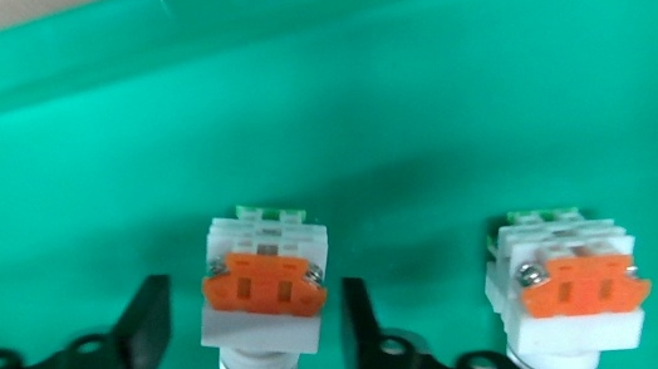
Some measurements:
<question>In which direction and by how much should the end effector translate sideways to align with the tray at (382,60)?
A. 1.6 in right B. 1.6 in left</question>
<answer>A</answer>
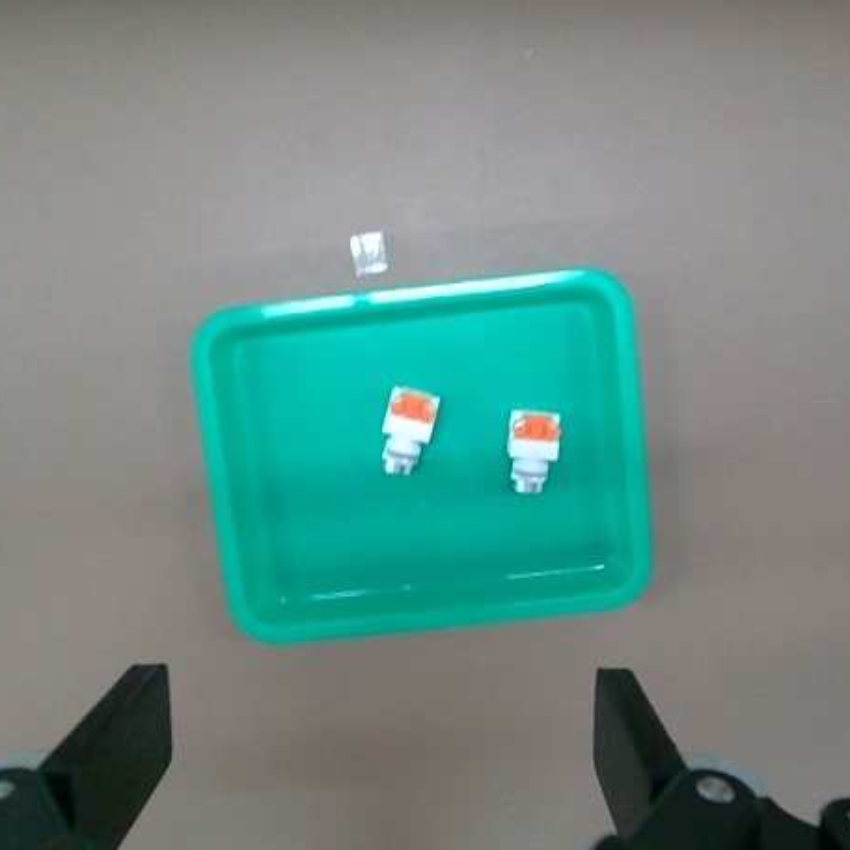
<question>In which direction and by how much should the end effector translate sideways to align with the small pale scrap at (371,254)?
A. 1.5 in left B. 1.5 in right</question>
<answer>A</answer>
